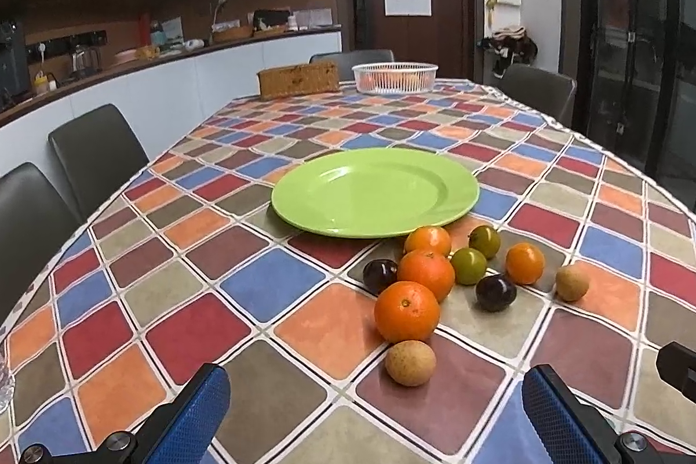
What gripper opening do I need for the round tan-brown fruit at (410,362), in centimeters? 2.8
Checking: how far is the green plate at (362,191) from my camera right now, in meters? 0.397
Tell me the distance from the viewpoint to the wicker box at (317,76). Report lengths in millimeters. 994
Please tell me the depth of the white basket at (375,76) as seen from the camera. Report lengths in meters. 0.941
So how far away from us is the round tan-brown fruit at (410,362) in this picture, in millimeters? 189
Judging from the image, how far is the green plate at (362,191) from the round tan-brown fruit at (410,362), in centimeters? 25.1
